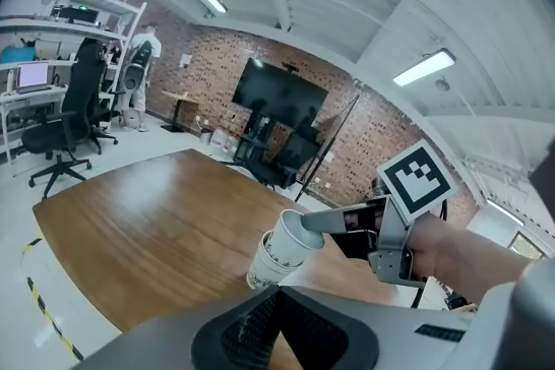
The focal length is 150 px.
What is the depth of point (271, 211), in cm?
50.5
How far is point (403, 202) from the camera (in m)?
0.123
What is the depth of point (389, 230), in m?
0.132
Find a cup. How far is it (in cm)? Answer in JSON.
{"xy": [291, 243], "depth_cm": 17.7}
